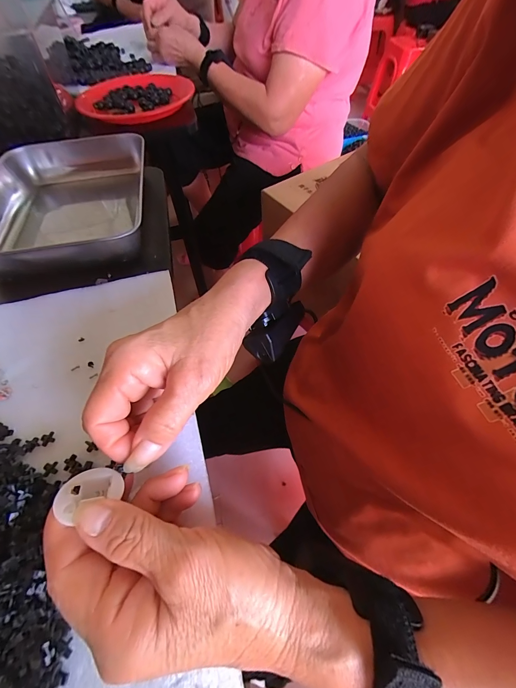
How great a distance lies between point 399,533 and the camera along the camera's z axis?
248 millimetres

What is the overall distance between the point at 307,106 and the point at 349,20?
16.4 centimetres

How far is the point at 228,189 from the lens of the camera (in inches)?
35.22

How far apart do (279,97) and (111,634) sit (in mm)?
891

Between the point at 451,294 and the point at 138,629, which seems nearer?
the point at 138,629

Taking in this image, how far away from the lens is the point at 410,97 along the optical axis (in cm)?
22.7

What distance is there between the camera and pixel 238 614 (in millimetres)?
128

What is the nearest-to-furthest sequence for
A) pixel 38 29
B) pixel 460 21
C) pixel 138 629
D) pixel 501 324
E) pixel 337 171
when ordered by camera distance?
pixel 138 629
pixel 501 324
pixel 460 21
pixel 337 171
pixel 38 29

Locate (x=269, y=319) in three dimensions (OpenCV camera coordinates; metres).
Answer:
(0.010, -0.022, 0.257)

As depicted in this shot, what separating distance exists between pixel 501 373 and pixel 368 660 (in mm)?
143

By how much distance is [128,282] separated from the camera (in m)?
0.315

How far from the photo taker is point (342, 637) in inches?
5.30

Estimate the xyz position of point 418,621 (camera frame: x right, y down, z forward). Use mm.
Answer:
(81, 139, 149)

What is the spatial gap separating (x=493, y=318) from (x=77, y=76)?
3.160ft

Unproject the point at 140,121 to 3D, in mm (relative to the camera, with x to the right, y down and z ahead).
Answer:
(-220, -416, 555)

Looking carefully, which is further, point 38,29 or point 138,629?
point 38,29

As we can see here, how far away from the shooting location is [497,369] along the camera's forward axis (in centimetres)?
14.2

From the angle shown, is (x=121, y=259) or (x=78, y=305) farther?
(x=121, y=259)

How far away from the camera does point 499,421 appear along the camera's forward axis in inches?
5.51

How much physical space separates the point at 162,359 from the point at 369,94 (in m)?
2.841

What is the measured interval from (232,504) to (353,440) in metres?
0.754

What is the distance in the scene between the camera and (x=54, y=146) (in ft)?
1.405

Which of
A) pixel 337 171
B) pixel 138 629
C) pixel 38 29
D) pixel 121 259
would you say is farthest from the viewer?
pixel 38 29
